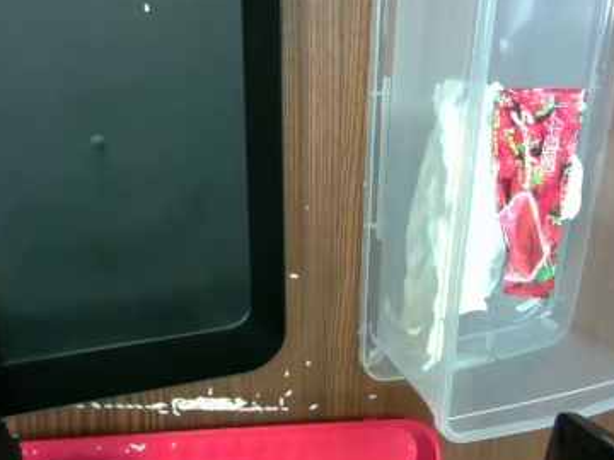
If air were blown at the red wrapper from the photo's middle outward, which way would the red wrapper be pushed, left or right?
Right
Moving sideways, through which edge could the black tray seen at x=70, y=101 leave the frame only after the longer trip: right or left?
Right
